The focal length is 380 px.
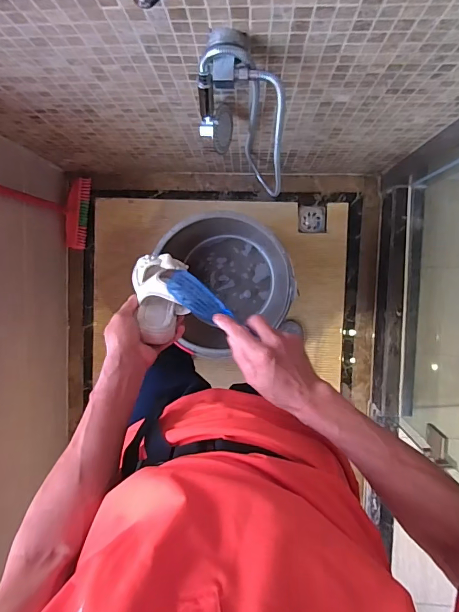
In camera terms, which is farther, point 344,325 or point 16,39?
point 344,325

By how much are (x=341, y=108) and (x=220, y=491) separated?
0.724 metres

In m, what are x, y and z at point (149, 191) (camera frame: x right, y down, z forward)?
(-0.288, -0.411, 1.341)

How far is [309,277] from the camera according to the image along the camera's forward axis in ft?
4.236

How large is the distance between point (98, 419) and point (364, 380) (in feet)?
3.489

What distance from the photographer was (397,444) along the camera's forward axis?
1.398 feet

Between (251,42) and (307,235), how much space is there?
2.543 ft

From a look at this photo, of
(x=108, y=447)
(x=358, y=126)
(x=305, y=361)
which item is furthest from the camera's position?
(x=358, y=126)

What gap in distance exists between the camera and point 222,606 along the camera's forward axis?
0.231 meters

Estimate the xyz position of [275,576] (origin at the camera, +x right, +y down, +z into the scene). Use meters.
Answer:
(0.029, 0.168, 0.246)

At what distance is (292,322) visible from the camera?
1295mm

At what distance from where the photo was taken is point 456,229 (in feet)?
3.812

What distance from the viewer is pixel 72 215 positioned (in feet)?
4.160

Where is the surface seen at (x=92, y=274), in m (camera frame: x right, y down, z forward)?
(-0.494, -0.118, 1.356)

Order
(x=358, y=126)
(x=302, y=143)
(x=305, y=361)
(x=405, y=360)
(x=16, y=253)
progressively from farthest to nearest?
(x=405, y=360) > (x=16, y=253) > (x=302, y=143) > (x=358, y=126) > (x=305, y=361)

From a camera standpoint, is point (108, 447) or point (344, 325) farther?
point (344, 325)

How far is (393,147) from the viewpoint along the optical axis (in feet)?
3.207

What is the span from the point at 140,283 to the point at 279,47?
42.3 cm

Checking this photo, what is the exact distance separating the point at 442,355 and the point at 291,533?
117.7 cm

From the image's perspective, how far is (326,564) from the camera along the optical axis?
0.262 metres

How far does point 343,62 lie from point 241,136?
36.7 cm

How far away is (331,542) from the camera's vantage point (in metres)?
0.284

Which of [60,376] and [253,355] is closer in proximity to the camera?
[253,355]
